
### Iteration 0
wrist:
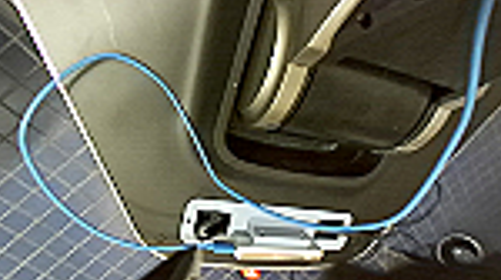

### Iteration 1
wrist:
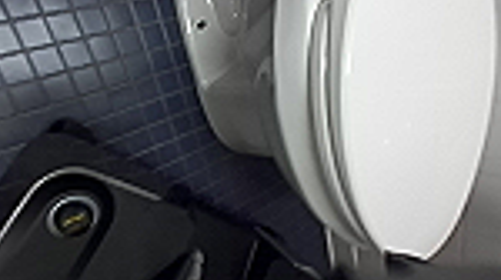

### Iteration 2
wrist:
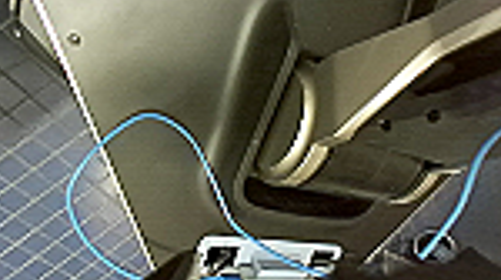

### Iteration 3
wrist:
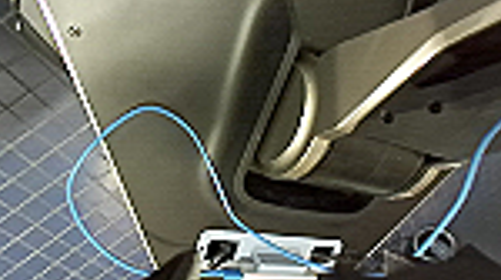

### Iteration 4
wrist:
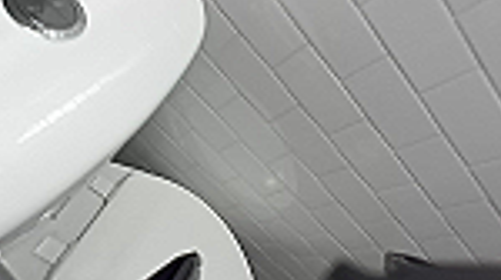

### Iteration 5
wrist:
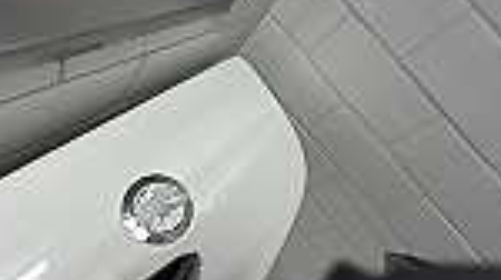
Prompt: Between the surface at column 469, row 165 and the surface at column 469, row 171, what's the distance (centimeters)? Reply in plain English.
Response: Straight-line distance, the surface at column 469, row 165 to the surface at column 469, row 171: 0.9 cm.

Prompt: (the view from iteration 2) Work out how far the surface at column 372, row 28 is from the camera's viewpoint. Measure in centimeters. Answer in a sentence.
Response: From the look of it, the surface at column 372, row 28 is 38.7 cm from the camera.

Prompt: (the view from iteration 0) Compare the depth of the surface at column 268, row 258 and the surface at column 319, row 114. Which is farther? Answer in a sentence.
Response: Comparing the surface at column 268, row 258 with the surface at column 319, row 114, the object at greater depth is the surface at column 268, row 258.

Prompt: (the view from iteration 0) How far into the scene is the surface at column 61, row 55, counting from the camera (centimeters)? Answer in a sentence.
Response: From where the picture was taken, the surface at column 61, row 55 is about 25.4 cm away.

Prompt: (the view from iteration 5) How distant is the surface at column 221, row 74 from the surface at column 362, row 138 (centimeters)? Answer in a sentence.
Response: The distance of the surface at column 362, row 138 from the surface at column 221, row 74 is about 22.3 cm.

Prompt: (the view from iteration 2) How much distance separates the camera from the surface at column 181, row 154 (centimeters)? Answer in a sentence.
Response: The depth of the surface at column 181, row 154 is 30.5 cm.

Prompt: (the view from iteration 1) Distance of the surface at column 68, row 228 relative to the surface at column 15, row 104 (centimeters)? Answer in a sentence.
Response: Between the surface at column 15, row 104 and the surface at column 68, row 228, the distance is 31.6 cm.

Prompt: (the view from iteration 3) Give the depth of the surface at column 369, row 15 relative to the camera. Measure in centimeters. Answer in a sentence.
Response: The surface at column 369, row 15 has a depth from the camera of 38.1 cm.

